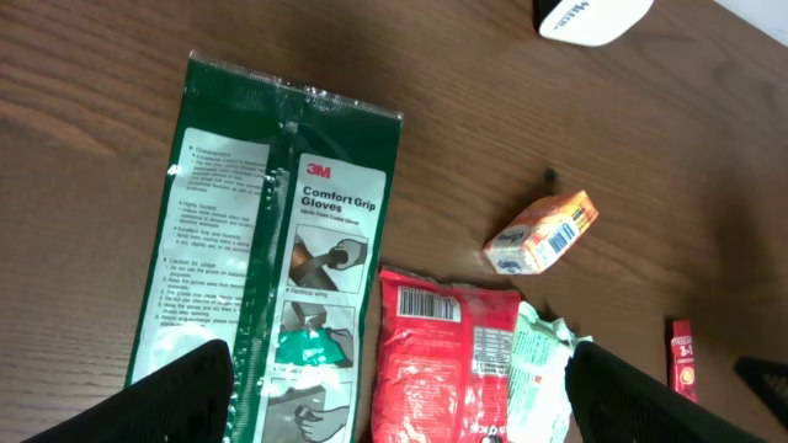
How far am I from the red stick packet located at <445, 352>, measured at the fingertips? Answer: The fingertips are 0.178 m from the red stick packet located at <445, 352>.
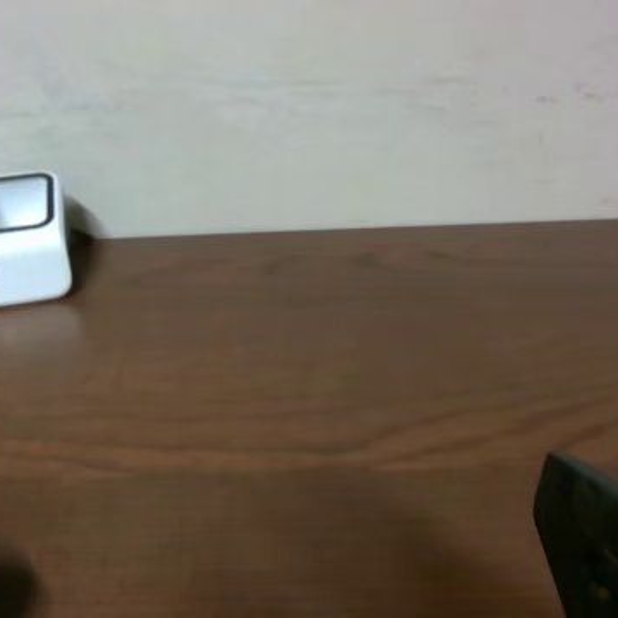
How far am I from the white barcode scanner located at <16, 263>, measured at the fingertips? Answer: The fingertips are 0.435 m from the white barcode scanner located at <16, 263>.
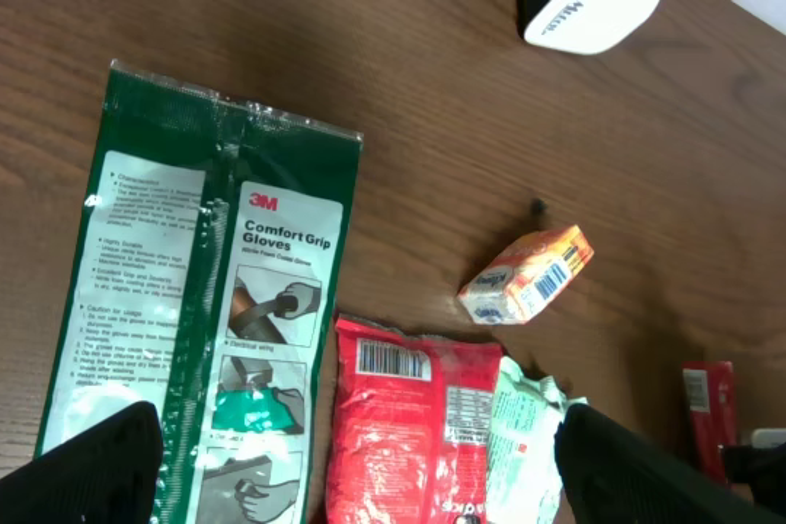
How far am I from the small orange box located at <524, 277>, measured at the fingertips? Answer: The fingertips are 0.208 m from the small orange box located at <524, 277>.
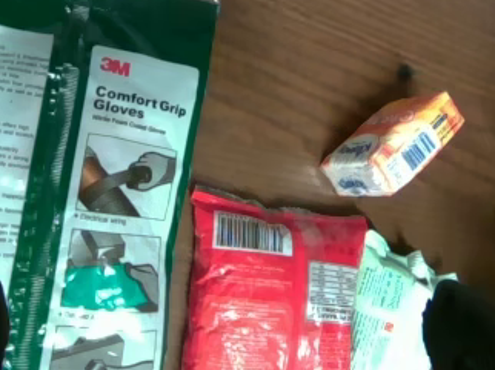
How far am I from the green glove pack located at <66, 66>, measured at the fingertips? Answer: The fingertips are 0.187 m from the green glove pack located at <66, 66>.
